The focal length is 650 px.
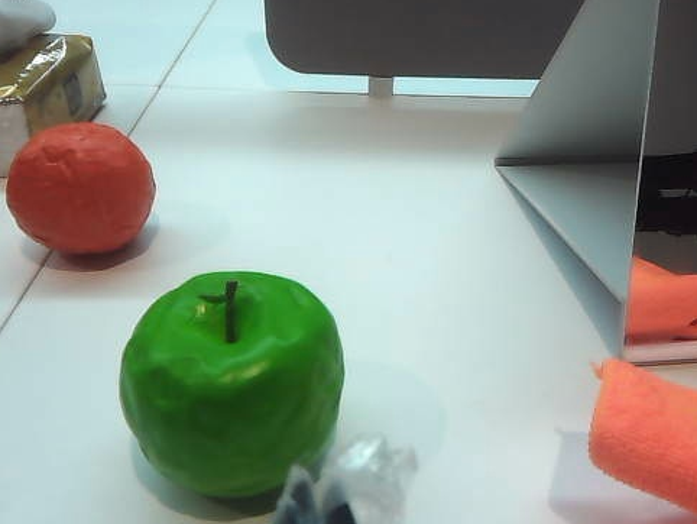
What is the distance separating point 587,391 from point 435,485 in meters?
0.091

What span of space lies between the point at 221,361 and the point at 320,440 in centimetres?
4.9

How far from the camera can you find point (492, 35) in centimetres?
56.9

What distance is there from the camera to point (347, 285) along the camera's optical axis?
366mm

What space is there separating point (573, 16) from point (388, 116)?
0.182 m

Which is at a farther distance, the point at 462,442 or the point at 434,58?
the point at 434,58

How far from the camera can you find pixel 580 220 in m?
0.406

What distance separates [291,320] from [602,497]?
0.140 meters

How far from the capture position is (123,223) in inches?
14.40

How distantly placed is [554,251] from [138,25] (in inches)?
23.07

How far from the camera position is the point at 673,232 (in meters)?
0.324

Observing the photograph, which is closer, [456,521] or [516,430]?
[456,521]

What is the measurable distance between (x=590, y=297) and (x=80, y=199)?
27.8 cm

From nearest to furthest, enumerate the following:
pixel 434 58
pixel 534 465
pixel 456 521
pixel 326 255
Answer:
pixel 456 521, pixel 534 465, pixel 326 255, pixel 434 58

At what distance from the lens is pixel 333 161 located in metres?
0.495

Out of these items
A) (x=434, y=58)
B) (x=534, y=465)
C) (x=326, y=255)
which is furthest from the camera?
(x=434, y=58)

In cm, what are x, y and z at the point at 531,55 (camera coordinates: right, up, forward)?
(16.4, 18.5, 57.9)

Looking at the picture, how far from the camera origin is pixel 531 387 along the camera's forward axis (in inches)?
11.90

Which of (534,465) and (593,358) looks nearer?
(534,465)

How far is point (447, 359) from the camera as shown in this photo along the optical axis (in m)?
0.317

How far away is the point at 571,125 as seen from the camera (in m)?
0.440

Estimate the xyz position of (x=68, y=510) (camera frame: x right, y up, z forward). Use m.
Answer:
(-0.103, -0.092, 0.251)

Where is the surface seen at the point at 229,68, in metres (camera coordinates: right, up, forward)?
(-0.118, 0.192, 0.658)
